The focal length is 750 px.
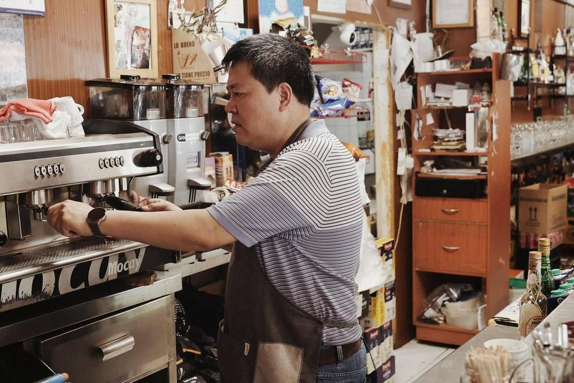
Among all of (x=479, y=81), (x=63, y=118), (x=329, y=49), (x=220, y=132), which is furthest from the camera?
(x=479, y=81)

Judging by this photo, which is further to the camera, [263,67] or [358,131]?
[358,131]

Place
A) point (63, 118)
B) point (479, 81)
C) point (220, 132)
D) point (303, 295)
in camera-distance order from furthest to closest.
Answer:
1. point (479, 81)
2. point (220, 132)
3. point (63, 118)
4. point (303, 295)

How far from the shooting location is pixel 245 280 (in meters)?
1.96

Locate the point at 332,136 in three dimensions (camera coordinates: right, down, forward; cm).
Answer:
(12, -14, 201)

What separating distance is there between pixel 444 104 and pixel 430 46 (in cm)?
43

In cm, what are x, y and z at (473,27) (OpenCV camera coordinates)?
(130, -114, 534)

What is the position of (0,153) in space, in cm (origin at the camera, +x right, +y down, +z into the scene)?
(-74, -10, 192)

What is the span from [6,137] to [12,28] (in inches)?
20.0

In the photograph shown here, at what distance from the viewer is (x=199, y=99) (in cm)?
287

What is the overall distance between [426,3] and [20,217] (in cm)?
401

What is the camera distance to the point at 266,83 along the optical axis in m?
1.96

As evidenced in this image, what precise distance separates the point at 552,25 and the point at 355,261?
7075mm

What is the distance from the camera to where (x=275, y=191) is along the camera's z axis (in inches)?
71.2

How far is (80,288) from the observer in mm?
2166

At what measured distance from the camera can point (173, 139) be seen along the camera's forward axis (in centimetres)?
262

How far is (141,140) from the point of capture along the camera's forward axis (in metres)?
2.39

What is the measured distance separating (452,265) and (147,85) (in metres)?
3.22

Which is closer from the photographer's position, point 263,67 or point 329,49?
point 263,67

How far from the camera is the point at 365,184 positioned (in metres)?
5.05

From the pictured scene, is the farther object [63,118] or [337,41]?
[337,41]

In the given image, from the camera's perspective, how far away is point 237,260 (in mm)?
1994

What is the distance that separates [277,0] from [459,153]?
195 cm
